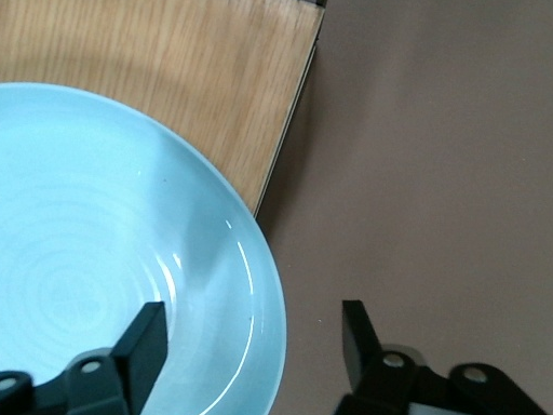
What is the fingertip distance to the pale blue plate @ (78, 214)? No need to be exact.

About 3 inches.

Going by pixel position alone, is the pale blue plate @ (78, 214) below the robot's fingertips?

No.

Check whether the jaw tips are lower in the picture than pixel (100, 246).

Yes.

